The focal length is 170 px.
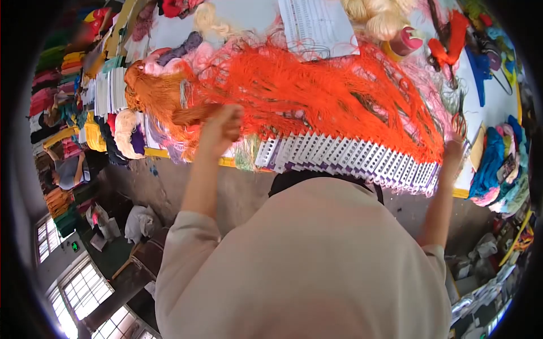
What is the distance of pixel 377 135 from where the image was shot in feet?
1.554

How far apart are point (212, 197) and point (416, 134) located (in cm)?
64.9

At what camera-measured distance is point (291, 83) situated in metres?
0.482

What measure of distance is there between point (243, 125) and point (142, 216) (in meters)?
2.404

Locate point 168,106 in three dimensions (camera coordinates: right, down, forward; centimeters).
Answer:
(-40.4, -24.0, 52.4)

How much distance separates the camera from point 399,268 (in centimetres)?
15.2

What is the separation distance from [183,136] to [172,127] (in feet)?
0.229

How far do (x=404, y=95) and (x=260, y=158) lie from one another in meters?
0.530

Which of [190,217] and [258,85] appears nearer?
[190,217]

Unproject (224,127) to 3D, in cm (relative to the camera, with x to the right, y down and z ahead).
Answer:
(-11.5, -9.6, 36.2)

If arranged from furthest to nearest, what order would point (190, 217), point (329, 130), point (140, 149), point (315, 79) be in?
1. point (140, 149)
2. point (329, 130)
3. point (315, 79)
4. point (190, 217)

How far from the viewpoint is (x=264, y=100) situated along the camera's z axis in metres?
0.536

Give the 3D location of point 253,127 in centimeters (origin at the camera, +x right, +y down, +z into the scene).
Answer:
(-7.9, -14.7, 57.1)

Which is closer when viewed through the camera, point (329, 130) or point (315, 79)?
point (315, 79)

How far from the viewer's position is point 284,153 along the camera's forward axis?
54.9 cm

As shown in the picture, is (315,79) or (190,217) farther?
(315,79)

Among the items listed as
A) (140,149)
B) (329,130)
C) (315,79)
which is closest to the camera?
(315,79)

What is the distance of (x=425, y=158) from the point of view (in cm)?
44.5

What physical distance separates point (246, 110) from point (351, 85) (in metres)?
0.353

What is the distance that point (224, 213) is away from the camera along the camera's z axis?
1.702 meters

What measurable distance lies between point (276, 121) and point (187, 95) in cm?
35.0

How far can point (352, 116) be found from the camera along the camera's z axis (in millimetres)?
478

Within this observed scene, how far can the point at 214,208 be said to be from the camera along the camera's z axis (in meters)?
0.411
